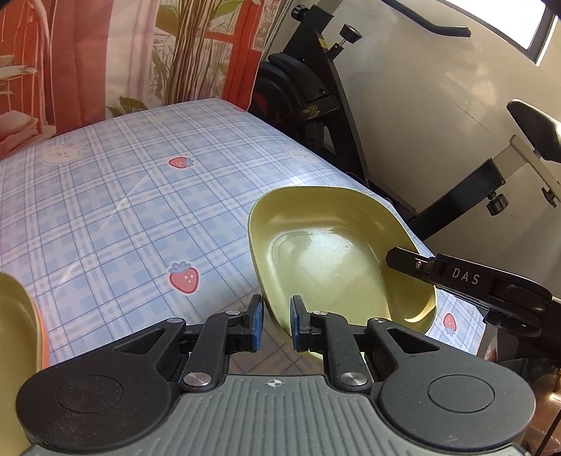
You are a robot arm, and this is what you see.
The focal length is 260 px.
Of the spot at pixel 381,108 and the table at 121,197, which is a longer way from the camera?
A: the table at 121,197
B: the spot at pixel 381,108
B: the spot at pixel 381,108

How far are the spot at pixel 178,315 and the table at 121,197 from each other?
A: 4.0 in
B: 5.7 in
B: 5.7 in

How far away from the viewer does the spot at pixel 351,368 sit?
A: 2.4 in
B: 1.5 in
A: 2.4 in

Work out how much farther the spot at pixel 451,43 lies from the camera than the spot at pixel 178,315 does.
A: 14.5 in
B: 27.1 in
A: 14.5 in

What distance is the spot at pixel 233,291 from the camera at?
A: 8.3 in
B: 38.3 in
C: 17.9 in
A: 8.3 in

